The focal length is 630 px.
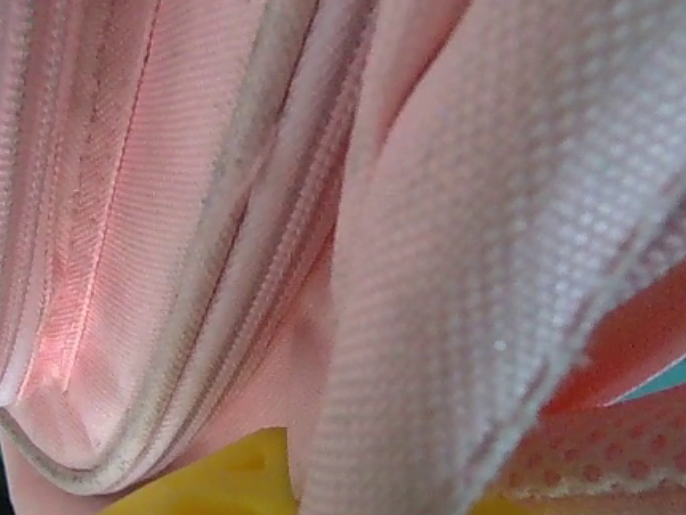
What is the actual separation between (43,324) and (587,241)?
0.12 m

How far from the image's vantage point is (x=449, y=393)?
54 mm

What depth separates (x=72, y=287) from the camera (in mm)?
124

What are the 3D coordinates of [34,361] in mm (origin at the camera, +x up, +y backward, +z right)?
(-23, -137, -69)

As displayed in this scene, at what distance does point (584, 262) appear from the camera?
0.05 metres

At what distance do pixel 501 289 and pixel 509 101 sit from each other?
0.050ft

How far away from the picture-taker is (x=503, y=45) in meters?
0.05

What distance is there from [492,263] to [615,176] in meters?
0.01

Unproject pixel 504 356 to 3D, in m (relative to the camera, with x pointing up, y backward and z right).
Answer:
(-0.008, -0.054, 0.014)

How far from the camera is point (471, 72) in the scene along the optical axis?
0.162 ft

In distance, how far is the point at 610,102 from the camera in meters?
0.05

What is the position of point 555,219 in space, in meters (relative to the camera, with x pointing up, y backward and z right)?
(0.003, -0.050, 0.017)

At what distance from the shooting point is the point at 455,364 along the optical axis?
5.4cm

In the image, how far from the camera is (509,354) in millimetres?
54

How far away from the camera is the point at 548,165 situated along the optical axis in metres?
0.05
